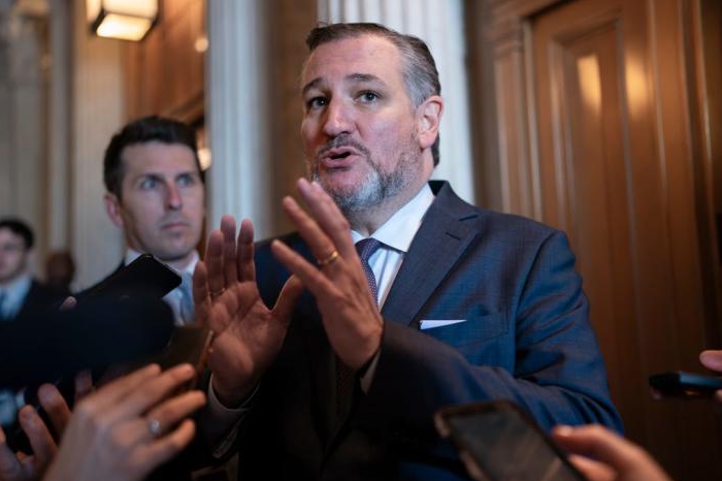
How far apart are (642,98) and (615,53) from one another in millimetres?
250

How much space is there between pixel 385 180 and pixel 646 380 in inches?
52.0

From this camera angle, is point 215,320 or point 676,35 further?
point 676,35

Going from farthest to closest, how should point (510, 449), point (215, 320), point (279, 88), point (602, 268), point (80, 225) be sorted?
point (80, 225)
point (279, 88)
point (602, 268)
point (215, 320)
point (510, 449)

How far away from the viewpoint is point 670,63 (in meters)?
2.58

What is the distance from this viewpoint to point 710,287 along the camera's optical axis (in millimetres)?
2477

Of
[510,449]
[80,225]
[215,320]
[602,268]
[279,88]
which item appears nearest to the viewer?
[510,449]

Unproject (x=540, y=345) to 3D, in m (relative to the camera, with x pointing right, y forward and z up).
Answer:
(0.39, 1.67, -0.23)

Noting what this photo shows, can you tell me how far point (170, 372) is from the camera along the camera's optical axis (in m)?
1.19

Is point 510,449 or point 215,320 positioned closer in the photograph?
point 510,449

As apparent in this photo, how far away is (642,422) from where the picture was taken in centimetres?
275

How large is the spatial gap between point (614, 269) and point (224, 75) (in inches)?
92.9

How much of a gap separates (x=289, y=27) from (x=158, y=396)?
3562mm

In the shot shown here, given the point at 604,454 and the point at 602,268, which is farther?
the point at 602,268

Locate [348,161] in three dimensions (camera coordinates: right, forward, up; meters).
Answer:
(-0.03, 2.04, 0.21)

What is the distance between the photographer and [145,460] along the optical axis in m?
1.06

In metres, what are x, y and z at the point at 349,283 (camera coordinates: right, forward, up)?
(-0.02, 1.35, -0.08)

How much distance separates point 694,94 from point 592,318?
90 cm

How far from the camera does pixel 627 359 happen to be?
110 inches

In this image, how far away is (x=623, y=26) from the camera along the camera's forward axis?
9.20 ft

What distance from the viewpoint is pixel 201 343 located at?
6.09 ft

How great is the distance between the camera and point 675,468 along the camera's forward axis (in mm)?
2609

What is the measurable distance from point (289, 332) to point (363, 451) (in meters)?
0.44
